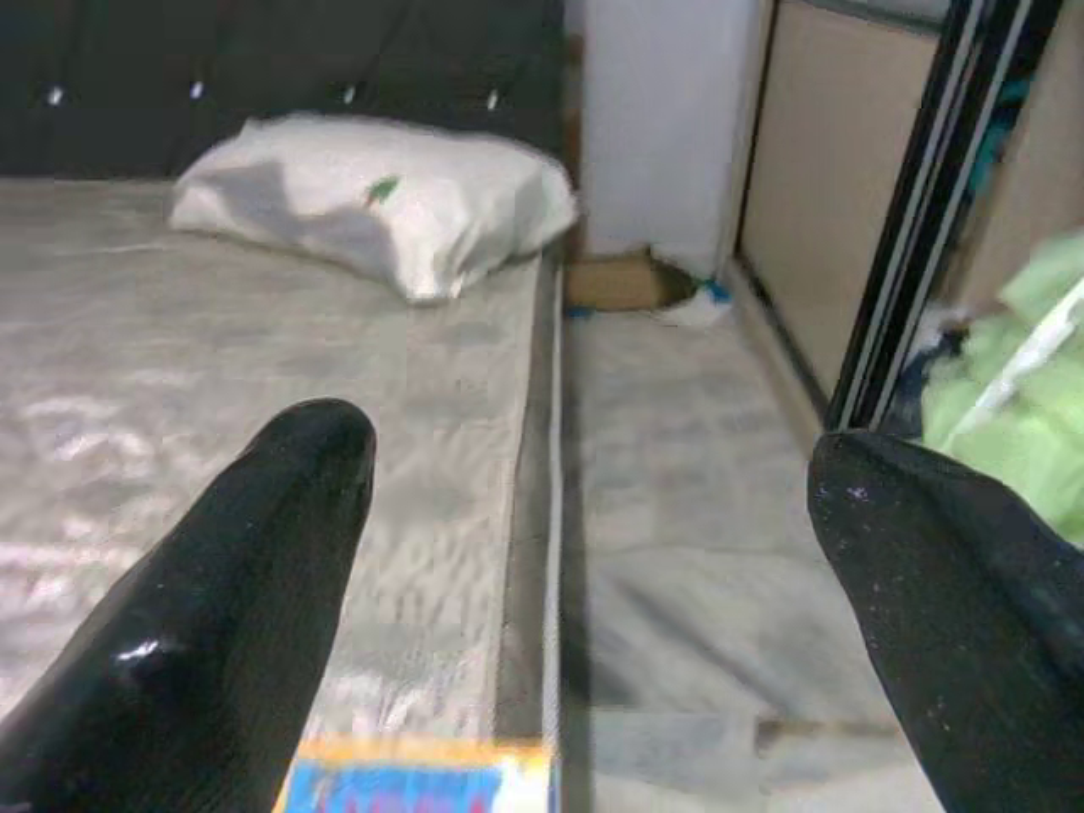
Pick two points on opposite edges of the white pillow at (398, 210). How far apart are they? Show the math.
Actual span ≈ 63.9 cm
Edge pixels: (177, 179), (561, 233)
Span in the image = √((561 − 177)² + (233 − 179)²) = 388 px
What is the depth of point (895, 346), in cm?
105.8
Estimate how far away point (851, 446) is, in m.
0.093
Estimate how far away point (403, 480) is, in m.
0.639
